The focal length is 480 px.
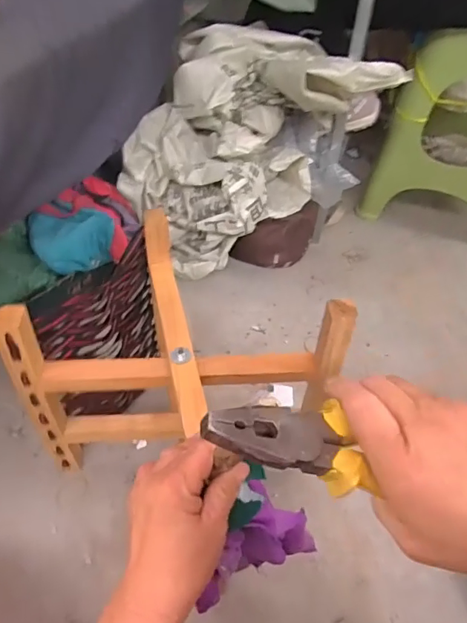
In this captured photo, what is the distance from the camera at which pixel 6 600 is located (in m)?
0.614

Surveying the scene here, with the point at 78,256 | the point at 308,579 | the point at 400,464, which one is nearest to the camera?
the point at 400,464

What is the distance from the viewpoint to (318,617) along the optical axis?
621mm

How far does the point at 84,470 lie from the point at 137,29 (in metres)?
0.657

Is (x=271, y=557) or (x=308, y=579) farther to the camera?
(x=308, y=579)

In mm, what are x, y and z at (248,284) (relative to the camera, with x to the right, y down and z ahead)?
(32, -57, 1031)

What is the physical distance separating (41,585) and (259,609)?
0.285 meters

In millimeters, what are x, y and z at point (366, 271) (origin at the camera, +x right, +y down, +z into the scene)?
(282, -84, 1020)

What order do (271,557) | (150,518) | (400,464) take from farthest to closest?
1. (271,557)
2. (150,518)
3. (400,464)

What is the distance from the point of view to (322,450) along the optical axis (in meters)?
0.247

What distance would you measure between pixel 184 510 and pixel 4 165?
1.372ft

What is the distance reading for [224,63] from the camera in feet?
2.843

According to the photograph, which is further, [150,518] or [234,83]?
[234,83]

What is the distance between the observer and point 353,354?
0.905m

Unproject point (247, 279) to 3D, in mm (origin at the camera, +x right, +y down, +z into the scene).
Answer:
(29, -70, 1039)

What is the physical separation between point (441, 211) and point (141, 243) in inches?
31.82

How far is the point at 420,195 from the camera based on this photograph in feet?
3.765

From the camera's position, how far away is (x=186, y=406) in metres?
0.528

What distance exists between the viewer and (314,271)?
3.468 feet

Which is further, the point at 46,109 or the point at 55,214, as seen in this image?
the point at 55,214

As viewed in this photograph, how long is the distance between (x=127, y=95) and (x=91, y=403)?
481 mm

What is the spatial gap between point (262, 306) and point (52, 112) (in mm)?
539

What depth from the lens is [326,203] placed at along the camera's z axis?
1.004m
